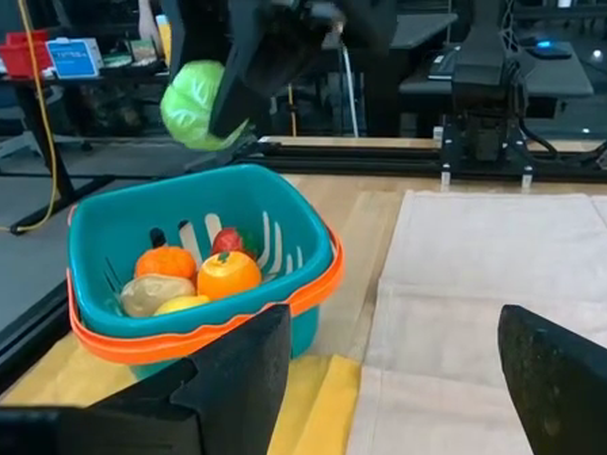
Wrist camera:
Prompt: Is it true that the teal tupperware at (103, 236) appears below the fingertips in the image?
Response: no

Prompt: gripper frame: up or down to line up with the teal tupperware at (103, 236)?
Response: down

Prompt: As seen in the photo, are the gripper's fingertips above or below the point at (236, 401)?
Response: above

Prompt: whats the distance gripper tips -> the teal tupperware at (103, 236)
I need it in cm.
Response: 34

